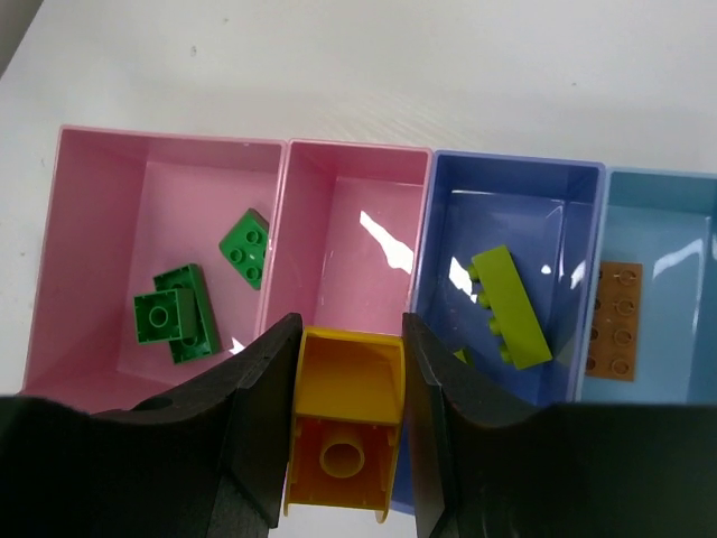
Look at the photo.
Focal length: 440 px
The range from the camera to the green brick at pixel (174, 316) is 0.278 metres.
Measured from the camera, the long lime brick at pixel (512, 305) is 0.227 metres away.
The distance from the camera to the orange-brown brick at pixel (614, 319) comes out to 0.233 metres.
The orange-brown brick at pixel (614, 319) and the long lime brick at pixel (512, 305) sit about 0.058 metres from each other.
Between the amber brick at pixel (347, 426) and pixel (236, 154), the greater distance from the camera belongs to pixel (236, 154).
